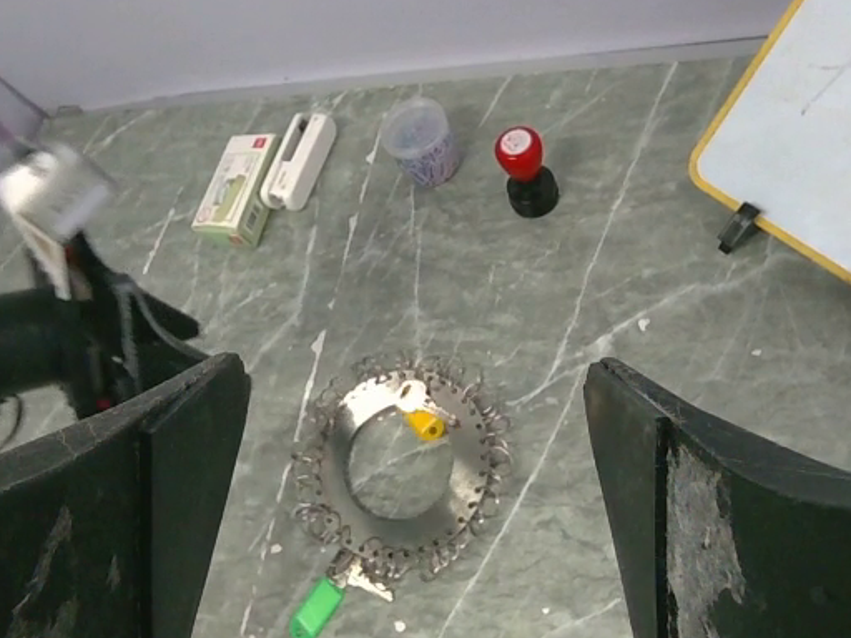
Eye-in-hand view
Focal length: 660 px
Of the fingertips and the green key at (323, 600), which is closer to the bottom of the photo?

The green key at (323, 600)

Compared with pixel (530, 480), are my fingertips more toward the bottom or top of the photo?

Top

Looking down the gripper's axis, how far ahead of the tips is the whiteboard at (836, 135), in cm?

About 26.4 centimeters

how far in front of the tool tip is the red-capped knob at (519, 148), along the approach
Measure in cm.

About 30.9 centimeters

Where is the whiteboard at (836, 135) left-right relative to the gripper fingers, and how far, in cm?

Right: 26.0 centimeters

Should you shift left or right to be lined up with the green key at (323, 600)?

Left

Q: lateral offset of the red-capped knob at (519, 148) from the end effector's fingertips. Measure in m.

Right: 0.060 meters

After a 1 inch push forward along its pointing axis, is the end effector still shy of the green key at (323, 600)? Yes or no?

Yes

